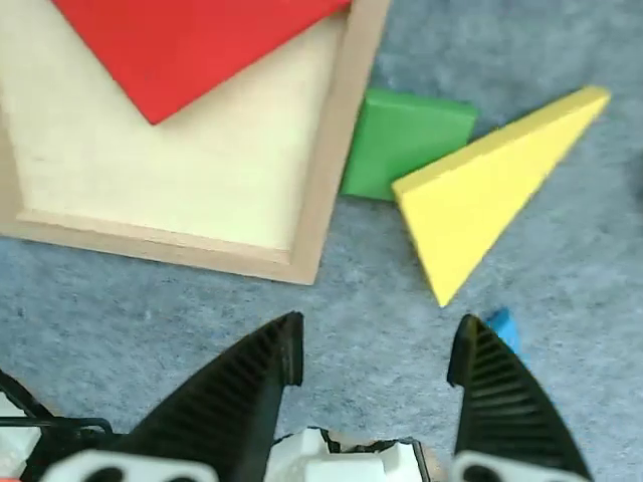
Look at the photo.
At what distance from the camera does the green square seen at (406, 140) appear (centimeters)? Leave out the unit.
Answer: 14.1
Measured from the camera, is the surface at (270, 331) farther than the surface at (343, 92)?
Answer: No.
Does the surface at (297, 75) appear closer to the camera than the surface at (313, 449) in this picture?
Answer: Yes.
